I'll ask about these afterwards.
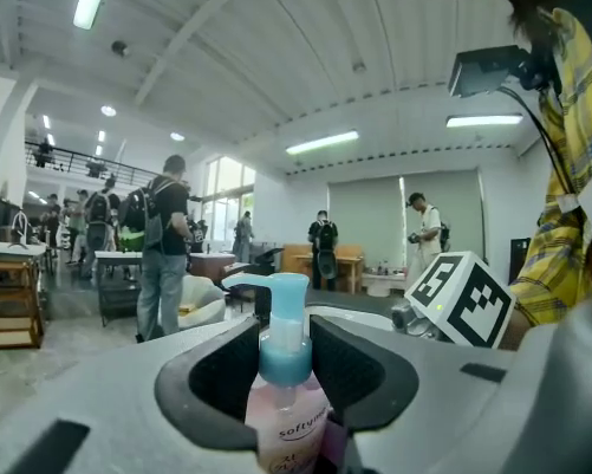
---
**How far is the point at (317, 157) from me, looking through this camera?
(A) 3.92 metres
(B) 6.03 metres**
A

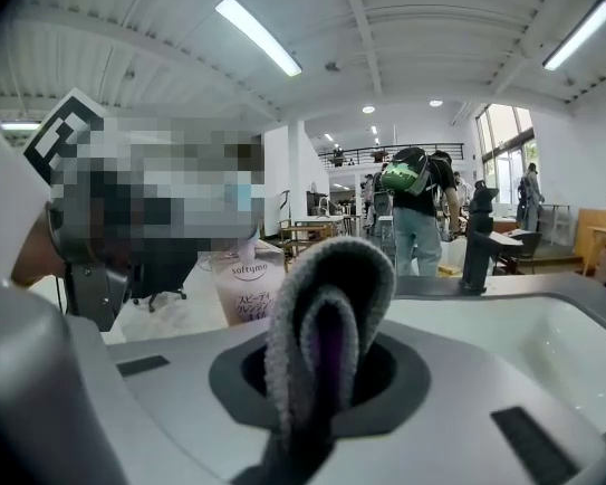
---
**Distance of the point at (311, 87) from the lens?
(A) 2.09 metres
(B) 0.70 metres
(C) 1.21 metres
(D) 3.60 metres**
A

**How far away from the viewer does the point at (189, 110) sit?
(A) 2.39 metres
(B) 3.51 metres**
A

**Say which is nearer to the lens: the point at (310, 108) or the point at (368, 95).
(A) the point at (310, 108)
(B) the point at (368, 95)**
B

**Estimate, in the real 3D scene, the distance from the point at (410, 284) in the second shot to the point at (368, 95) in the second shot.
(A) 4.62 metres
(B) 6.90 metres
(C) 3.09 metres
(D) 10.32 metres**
C

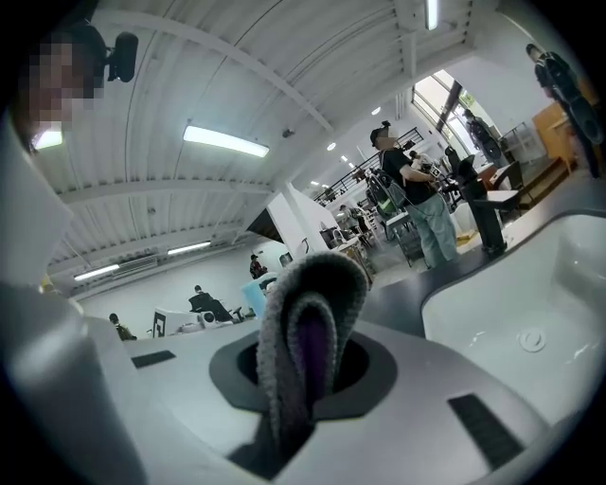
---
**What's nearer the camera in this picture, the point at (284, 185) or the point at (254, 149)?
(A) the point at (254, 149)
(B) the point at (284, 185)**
A

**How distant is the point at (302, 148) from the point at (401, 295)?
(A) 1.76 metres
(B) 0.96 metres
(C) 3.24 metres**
C

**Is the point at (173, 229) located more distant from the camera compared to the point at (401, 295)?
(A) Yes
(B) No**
A

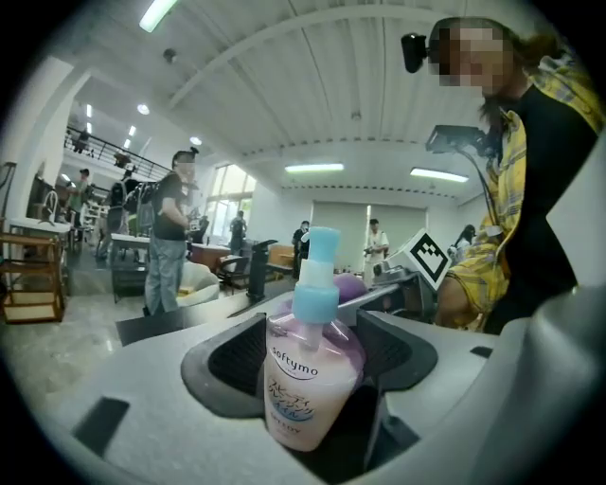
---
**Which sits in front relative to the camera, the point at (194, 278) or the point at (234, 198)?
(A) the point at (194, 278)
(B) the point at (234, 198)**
A

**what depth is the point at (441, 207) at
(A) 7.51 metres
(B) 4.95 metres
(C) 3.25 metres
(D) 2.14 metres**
C

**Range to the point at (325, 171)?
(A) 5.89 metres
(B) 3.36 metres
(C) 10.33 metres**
B

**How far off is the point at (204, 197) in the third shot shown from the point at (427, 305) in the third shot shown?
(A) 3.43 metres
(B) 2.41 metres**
A

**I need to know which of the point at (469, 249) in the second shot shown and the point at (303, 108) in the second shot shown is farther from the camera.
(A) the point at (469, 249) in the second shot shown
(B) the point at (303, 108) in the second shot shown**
B

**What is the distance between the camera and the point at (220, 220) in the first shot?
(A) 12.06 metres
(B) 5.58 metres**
B

